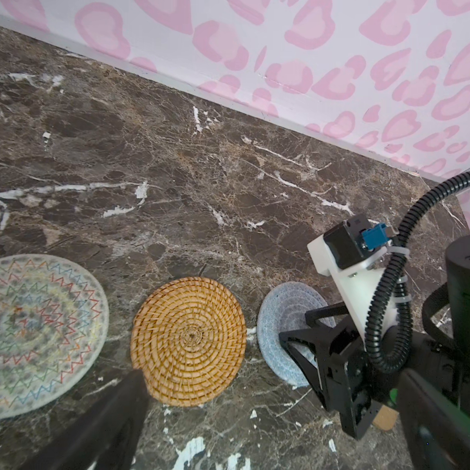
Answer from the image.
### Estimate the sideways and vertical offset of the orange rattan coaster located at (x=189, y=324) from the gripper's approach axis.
Move the gripper 7.3 centimetres to the left and 9.5 centimetres down.

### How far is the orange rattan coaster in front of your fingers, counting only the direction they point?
Something like 12.7 centimetres.

